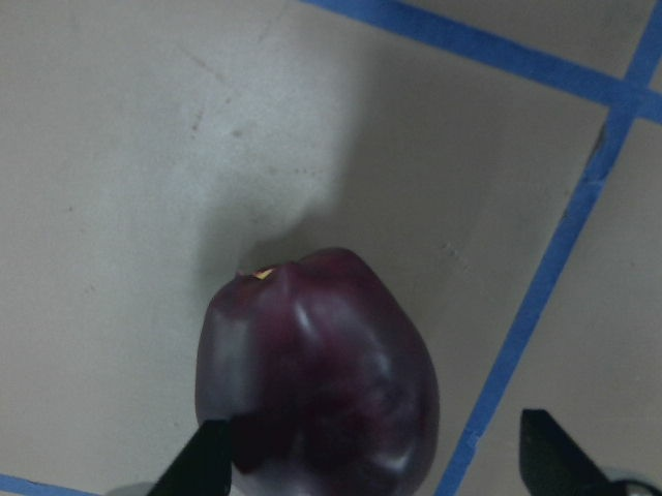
- pixel (x=97, y=88) range from camera: 16.4 centimetres
- pixel (x=516, y=255) depth value: 19.0 centimetres
- Distance (pixel (x=174, y=358), pixel (x=164, y=288)): 3.1 centimetres
